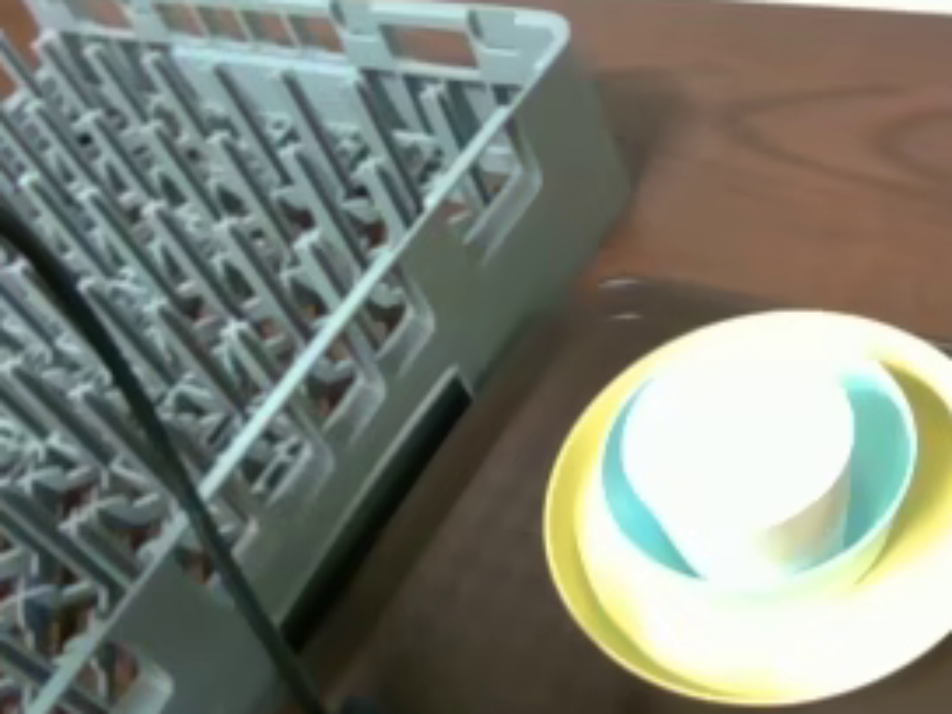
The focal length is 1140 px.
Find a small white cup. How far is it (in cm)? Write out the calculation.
Position in the image: (743, 421)
Endpoints: (738, 358), (738, 586)
Size in pixels = 586 - 358 = 228 px
Real size: about 7.8 cm
Distance from the camera = focal length * real size / size in pixels = 1140 * 7.8 / 228 = 39.0 cm
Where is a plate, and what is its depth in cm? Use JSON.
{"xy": [733, 649], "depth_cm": 42.5}
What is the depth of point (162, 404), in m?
0.58
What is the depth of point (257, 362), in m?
0.58
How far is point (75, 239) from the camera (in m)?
0.65
